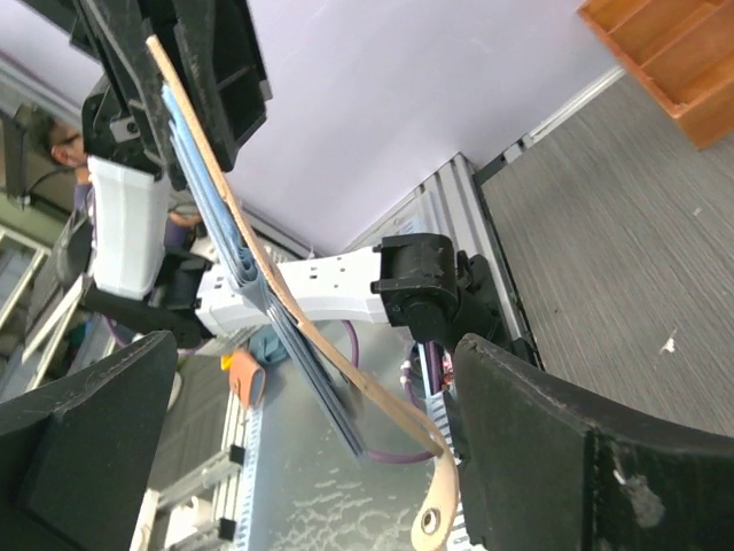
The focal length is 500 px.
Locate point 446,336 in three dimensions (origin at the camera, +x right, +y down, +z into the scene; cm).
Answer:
(7.7, 6.0, 49.4)

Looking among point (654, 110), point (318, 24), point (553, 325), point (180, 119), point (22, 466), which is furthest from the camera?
point (318, 24)

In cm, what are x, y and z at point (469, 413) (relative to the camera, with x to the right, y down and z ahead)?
(2.7, 3.7, 13.6)

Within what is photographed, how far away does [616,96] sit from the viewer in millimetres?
572

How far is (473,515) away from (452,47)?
54.0 cm

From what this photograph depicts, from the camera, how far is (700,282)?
1.341 feet

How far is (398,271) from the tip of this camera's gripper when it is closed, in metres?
0.32

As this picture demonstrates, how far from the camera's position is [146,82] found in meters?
0.18

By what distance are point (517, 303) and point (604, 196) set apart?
136 millimetres

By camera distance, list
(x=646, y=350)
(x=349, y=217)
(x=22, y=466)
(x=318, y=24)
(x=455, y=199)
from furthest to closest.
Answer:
(x=349, y=217) > (x=455, y=199) > (x=318, y=24) > (x=646, y=350) > (x=22, y=466)

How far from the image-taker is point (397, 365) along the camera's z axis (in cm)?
62.3

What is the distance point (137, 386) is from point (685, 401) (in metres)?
0.39

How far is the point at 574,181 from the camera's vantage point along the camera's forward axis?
558mm

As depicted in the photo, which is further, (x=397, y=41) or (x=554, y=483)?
(x=397, y=41)

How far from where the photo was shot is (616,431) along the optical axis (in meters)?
0.08

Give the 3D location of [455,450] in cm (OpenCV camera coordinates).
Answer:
(8.6, 17.1, 49.2)

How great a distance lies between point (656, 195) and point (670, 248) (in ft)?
0.20

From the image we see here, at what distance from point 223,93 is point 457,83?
0.53m

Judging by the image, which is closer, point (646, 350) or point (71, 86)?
point (646, 350)

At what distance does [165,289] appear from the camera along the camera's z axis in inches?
19.55

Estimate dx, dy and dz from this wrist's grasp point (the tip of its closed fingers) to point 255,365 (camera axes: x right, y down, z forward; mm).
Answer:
(-178, 137, 700)

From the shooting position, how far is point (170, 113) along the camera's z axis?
17.0 cm

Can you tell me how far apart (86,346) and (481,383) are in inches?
168.60

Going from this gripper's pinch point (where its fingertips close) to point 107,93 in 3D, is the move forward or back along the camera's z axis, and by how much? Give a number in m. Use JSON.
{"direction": "forward", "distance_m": 0.146}

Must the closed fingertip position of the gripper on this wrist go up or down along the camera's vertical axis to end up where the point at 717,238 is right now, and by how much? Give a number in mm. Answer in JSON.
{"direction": "up", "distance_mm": 49}

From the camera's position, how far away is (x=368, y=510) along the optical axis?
0.54 metres

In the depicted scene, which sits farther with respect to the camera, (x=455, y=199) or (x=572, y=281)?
(x=455, y=199)
